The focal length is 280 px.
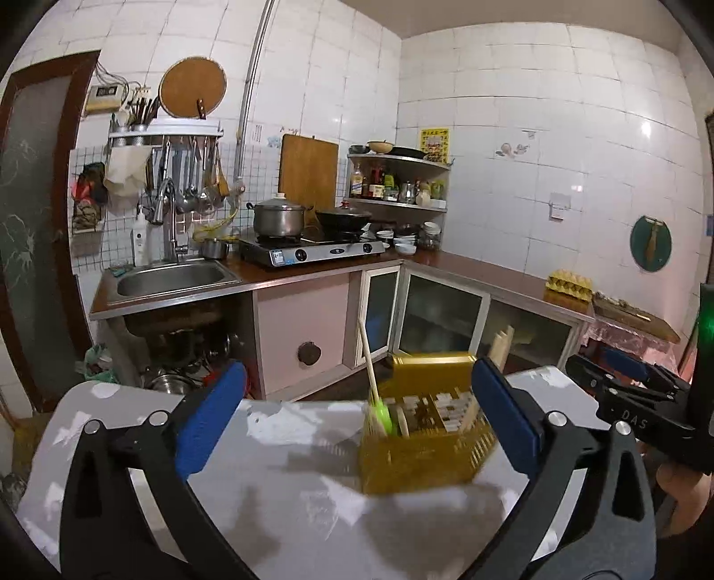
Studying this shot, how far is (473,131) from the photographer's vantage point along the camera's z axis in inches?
65.05

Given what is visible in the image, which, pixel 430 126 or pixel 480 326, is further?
pixel 430 126

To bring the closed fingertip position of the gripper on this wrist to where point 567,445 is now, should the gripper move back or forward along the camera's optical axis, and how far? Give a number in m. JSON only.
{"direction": "back", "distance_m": 0.081}

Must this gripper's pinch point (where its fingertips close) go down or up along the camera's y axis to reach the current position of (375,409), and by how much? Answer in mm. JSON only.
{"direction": "down", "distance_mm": 73}

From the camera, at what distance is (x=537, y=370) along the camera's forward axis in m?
0.535

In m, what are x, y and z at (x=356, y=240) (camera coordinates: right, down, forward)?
(-0.001, -0.240, 1.487)

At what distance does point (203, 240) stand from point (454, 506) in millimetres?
1418

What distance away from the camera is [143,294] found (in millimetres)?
740

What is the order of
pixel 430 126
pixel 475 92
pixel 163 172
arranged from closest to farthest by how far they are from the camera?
pixel 163 172 < pixel 475 92 < pixel 430 126

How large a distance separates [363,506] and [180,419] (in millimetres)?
296

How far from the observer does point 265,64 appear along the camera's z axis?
3.813ft

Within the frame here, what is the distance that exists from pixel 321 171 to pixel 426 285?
977mm

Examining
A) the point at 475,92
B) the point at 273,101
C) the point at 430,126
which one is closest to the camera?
the point at 273,101

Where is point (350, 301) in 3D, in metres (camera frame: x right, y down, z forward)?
(-0.036, 0.088, 1.457)

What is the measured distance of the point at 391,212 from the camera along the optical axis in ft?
7.085

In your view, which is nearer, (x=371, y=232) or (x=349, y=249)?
(x=349, y=249)

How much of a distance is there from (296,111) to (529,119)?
5.036 ft

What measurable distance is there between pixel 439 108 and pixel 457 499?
231.4 cm

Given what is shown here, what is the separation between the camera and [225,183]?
1221 mm

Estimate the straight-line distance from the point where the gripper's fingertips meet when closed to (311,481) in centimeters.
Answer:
26.3

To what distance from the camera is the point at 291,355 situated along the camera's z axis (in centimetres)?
125.7

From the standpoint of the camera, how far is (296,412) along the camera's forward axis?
38.9 cm

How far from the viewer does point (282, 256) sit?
3.599 feet

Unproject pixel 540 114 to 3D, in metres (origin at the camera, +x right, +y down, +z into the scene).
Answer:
(1.220, -1.128, 1.268)

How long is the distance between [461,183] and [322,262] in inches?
48.53

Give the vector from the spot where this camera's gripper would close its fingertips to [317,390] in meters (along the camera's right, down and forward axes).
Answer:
(-0.207, 0.530, 1.256)
